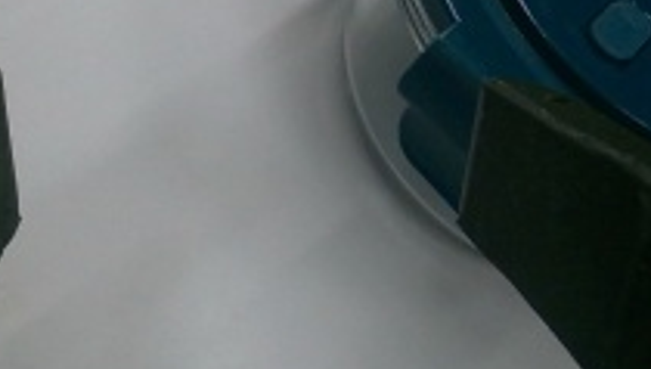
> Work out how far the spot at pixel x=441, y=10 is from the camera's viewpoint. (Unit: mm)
150
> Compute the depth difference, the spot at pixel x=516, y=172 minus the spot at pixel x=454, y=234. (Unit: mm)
-111
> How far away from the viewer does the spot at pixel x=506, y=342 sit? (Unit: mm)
206
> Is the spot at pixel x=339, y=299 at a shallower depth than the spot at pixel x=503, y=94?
no
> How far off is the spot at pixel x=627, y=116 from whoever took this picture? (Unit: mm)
157
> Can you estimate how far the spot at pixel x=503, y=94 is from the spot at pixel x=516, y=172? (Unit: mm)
11
